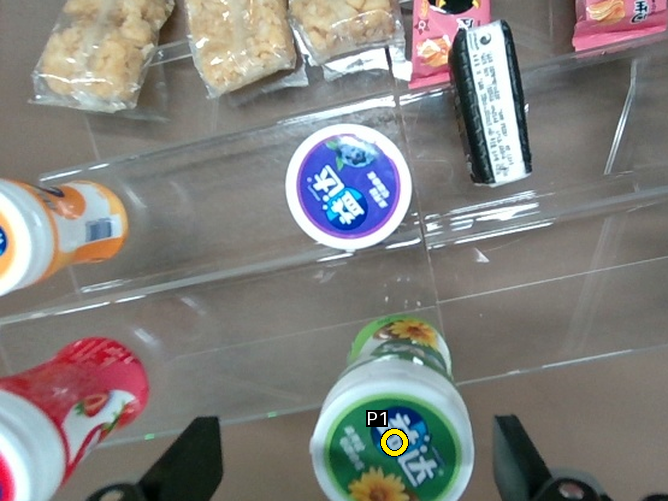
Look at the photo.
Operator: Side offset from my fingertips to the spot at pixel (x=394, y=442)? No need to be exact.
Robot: 1 cm to the right
